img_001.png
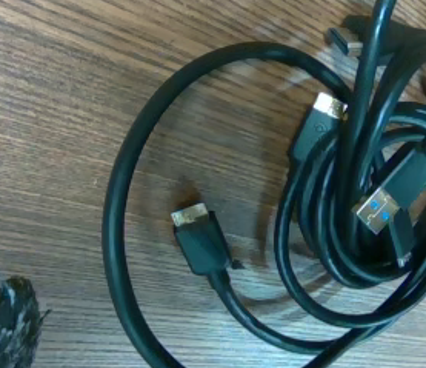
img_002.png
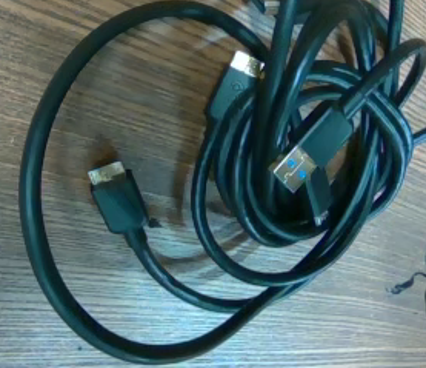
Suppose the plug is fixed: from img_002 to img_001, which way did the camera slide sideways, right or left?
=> Left.
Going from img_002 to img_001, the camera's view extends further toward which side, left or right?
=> Left.
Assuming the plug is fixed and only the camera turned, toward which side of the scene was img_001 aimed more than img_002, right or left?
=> Left.
